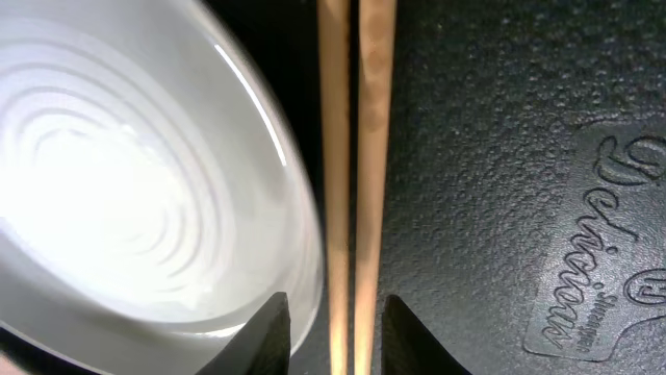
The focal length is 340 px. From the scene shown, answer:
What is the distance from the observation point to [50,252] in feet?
0.515

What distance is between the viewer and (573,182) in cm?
8.7

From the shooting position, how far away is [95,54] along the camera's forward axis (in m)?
0.100

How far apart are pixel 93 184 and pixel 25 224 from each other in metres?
0.055

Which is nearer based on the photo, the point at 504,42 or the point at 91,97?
the point at 504,42

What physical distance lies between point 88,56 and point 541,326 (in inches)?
6.63

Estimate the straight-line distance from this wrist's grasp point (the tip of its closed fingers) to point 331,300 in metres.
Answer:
0.030

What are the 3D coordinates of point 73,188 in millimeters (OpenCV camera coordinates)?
(-101, 1, 132)

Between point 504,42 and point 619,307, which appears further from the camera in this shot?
point 619,307

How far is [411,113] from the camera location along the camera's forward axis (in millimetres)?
89

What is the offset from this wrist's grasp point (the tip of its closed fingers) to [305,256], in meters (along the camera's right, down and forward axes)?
(-0.008, -0.010, 0.023)

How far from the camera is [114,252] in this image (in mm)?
145

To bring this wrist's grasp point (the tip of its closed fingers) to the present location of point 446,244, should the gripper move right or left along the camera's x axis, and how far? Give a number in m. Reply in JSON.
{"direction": "right", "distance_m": 0.037}

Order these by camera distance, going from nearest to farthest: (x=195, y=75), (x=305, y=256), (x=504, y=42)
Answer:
1. (x=504, y=42)
2. (x=195, y=75)
3. (x=305, y=256)

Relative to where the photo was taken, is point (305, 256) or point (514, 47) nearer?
point (514, 47)

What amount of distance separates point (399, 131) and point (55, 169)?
130mm

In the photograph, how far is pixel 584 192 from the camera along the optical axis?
88mm

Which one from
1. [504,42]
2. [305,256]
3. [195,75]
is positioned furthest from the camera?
[305,256]

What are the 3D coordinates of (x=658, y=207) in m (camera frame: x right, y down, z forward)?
(0.084, 0.005, 0.085)

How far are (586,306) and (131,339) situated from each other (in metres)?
0.195

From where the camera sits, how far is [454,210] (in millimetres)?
100

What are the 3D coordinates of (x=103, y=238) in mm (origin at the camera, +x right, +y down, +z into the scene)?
(-96, 22, 142)

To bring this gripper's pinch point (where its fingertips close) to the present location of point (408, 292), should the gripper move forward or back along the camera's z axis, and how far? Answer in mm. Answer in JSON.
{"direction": "forward", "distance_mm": 24}

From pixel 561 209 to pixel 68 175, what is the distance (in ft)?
0.553

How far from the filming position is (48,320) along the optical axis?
0.165 metres

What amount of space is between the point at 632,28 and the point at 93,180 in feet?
0.544

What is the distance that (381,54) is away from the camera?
0.080 metres
